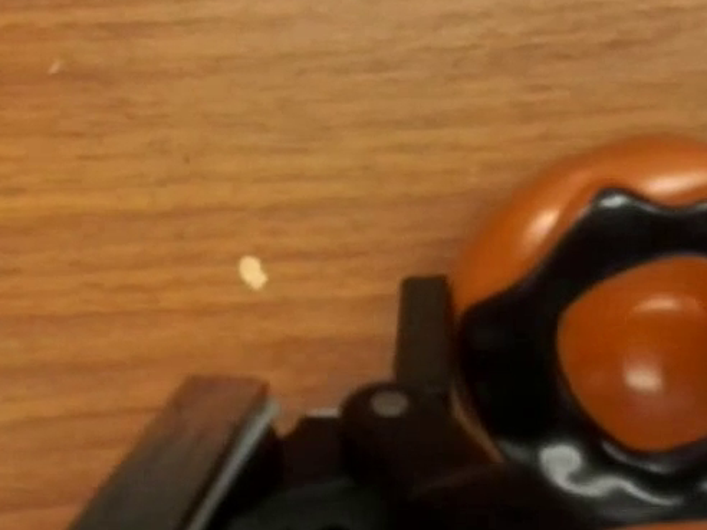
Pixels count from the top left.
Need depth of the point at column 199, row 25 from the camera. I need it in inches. 7.1
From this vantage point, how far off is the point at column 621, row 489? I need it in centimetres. 14.2
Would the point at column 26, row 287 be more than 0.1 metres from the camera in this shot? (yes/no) Yes
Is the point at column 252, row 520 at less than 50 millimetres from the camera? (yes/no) No
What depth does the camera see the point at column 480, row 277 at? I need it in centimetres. 14.8
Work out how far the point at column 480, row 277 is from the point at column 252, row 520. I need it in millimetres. 53
